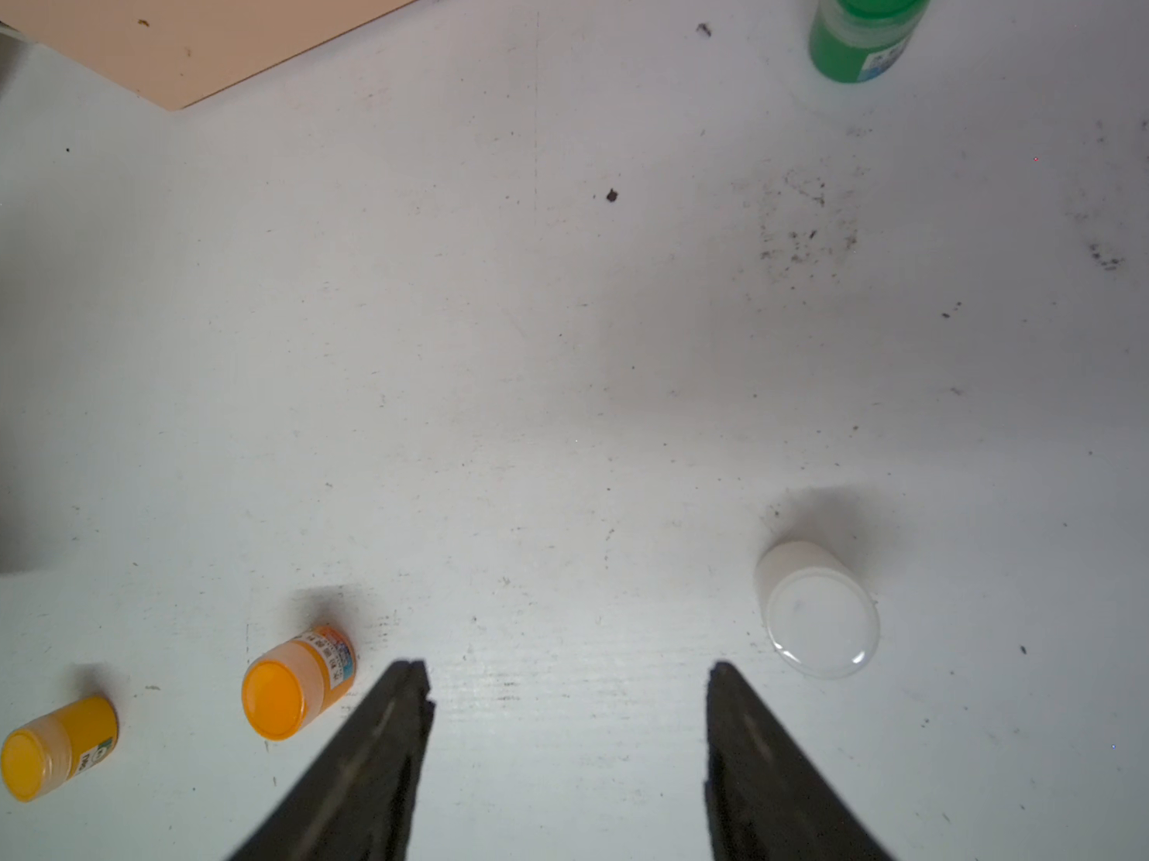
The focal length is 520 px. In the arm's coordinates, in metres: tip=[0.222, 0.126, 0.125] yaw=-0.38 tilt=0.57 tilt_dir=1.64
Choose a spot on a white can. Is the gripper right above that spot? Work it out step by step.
White can: pixel (816, 615)
Where the gripper would land: (634, 539)
Error right in the picture ≈ 0.061 m
Error up in the picture ≈ -0.011 m
Picture right, in the arm's axes = (cos(yaw), sin(yaw)) = (cos(-0.38), sin(-0.38)) = (0.929, -0.371)
Picture up, in the arm's axes = (-sin(yaw), cos(yaw)) = (0.371, 0.929)
Move = error right × picture right + error up × picture up = 0.061 × (0.929, -0.371) + (-0.011) × (0.371, 0.929) = (0.053, -0.033) m
Goal = tip + move = (0.222, 0.126) + (0.053, -0.033) = (0.275, 0.093) m
Distance to move = √(0.053² + (-0.033)²) = 0.062 m
Lined up (within 0.02 m)? 0.062 ≥ 0.02, so no
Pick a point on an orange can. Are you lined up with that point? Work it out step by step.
Orange can: pixel (297, 680)
Where the gripper would land: (634, 539)
Error right in the picture ≈ -0.136 m
Error up in the picture ≈ -0.056 m
Picture right, in the arm's axes = (cos(yaw), sin(yaw)) = (cos(-0.38), sin(-0.38)) = (0.929, -0.371)
Picture up, in the arm's axes = (-sin(yaw), cos(yaw)) = (0.371, 0.929)
Move = error right × picture right + error up × picture up = -0.136 × (0.929, -0.371) + (-0.056) × (0.371, 0.929) = (-0.147, -0.002) m
Goal = tip + move = (0.222, 0.126) + (-0.147, -0.002) = (0.075, 0.124) m
Distance to move = √((-0.147)² + (-0.002)²) = 0.147 m
Lined up (within 0.02 m)? 0.147 ≥ 0.02, so no
